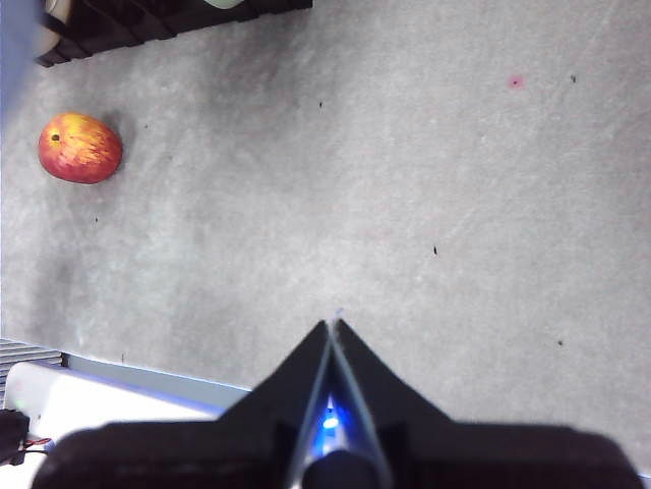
Prompt: Along the gripper's pointing direction, how far is the fingertip plane from the apple @ (80,150), in inches?
Response: 13.9 inches.

Prompt: right of the claw: the apple @ (80,150)?
Response: No.

